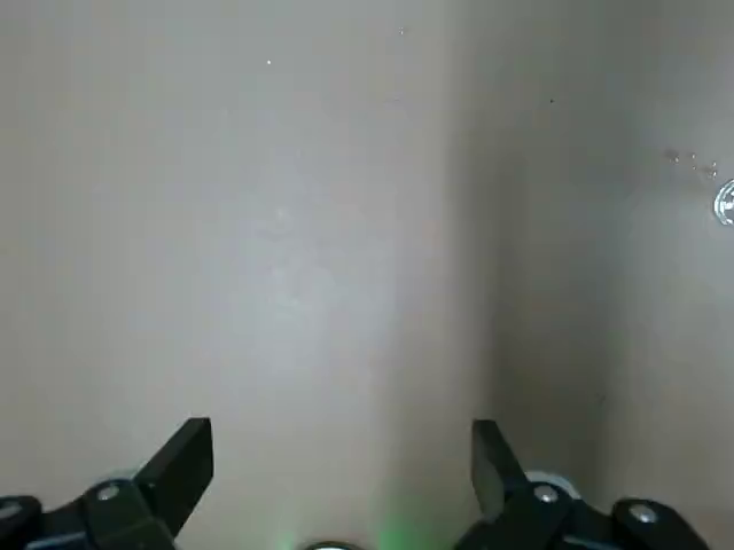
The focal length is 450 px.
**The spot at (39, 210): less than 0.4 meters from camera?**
No

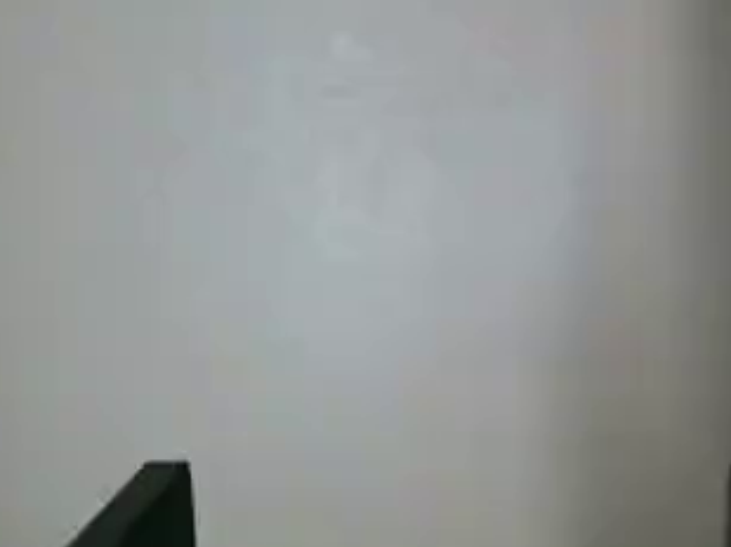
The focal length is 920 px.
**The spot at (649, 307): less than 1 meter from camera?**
Yes

